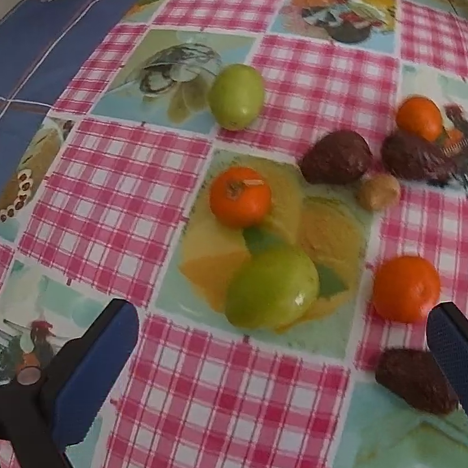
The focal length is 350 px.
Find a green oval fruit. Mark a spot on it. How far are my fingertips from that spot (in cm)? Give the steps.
Where the fingertips would meet: at (278, 290), depth ≈ 13.1 cm
Green oval fruit: at (272, 290), depth ≈ 16.3 cm
Forward = object depth − fingertip depth = 16.3 − 13.1 = 3.2 cm
Right of the fingertips ≈ -0.3 cm
Down from the fingertips ≈ 0.9 cm
Distance = √(forward² + right² + down²) = √(3.2² + (-0.3)² + 0.9²) = 3.3 cm
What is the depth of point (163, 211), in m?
0.215
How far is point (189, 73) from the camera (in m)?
0.270
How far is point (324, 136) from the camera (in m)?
0.209
